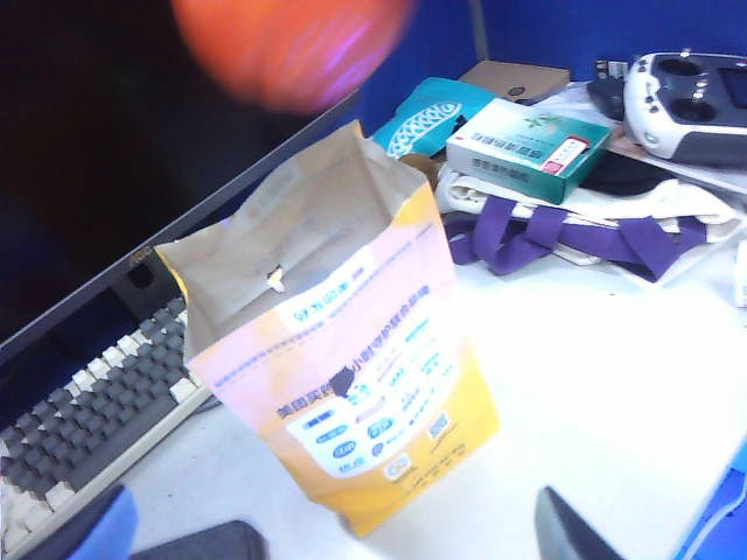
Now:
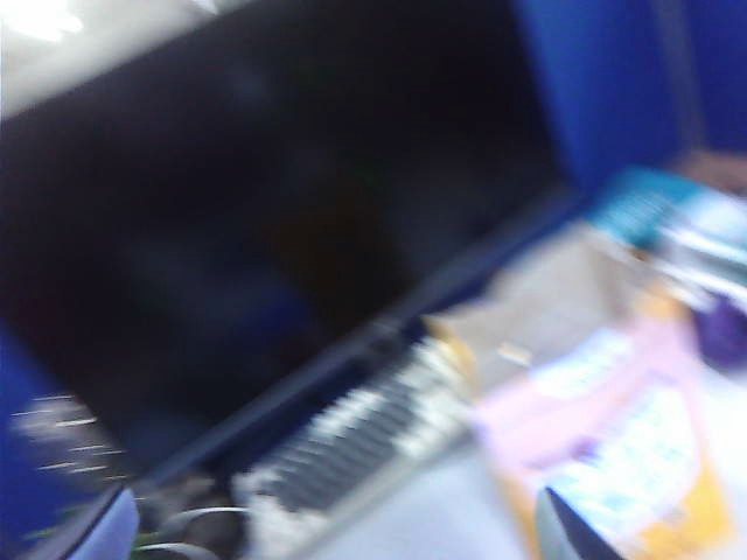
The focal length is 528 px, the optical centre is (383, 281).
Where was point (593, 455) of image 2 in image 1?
[350, 386]
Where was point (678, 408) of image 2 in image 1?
[439, 321]
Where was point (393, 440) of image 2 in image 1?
[156, 386]
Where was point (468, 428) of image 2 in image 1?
hidden
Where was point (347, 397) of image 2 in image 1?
[99, 342]
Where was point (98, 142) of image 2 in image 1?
out of view
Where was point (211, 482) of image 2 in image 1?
out of view
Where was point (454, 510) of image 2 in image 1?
[231, 452]
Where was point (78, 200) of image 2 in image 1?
out of view
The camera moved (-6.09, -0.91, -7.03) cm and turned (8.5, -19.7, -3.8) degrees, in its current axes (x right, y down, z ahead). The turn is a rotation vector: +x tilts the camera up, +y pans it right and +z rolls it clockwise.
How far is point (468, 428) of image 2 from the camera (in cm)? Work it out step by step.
Same point in image 1: hidden, so can't triangulate
Depth ≈ 65.2 cm
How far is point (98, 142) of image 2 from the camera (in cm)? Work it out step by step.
Same point in image 1: out of view, so can't triangulate
Depth ≈ 45.0 cm
